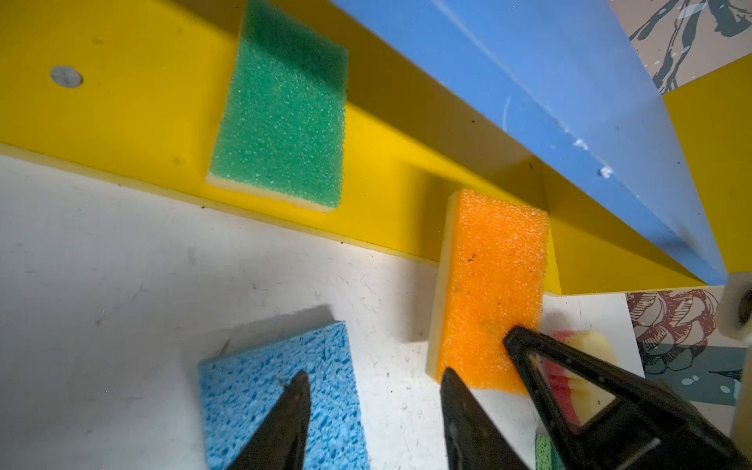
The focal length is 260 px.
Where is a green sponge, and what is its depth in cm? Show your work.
Pixel: (284, 118)
Endpoints: (228, 91), (345, 118)
Apparent size = √((345 - 228)² + (118 - 91)²) = 120 px
Actual size ≈ 6.7 cm
Distance = focal length × actual size / apparent size = 260 × 6.7 / 120 = 14.5 cm
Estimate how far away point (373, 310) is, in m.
0.191
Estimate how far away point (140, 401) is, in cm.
11.5
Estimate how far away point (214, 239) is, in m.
0.146
